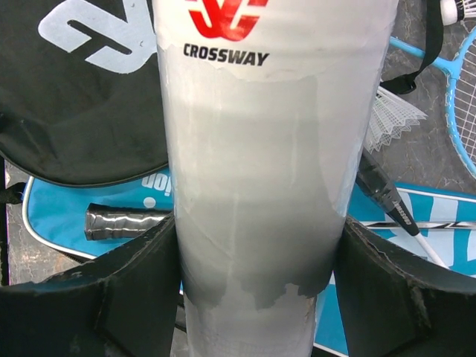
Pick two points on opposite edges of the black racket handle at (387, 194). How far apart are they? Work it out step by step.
True size: about 2.1 cm
Edges: (376, 203), (396, 187)
Size in the image = sqrt((396 - 376)^2 + (203 - 187)^2) = 26 px
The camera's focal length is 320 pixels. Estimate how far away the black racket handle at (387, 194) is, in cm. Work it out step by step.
Distance = focal length * true size / size in the image = 320 * 2.1 / 26 = 25.8 cm
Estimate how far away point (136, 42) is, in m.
0.26
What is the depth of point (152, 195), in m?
0.28
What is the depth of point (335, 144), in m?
0.08
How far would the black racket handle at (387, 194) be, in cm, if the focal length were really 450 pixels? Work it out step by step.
Distance = focal length * true size / size in the image = 450 * 2.1 / 26 = 36.3 cm
